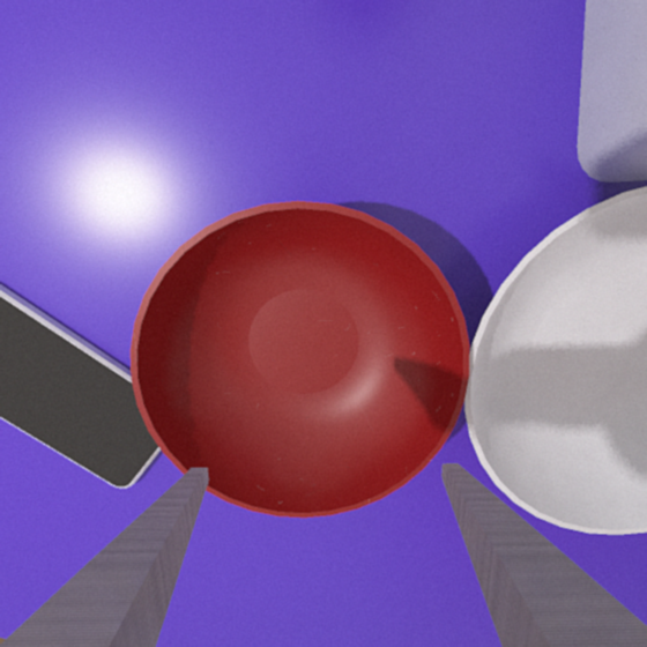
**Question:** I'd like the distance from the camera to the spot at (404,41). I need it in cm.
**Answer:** 21.2

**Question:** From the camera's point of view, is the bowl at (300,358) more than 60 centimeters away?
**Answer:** no

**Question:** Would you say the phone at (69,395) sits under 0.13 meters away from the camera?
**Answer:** no

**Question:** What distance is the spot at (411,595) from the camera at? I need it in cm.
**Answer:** 30.7

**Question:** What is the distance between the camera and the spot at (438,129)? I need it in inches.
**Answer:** 8.8

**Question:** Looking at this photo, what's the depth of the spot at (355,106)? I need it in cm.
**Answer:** 22.0

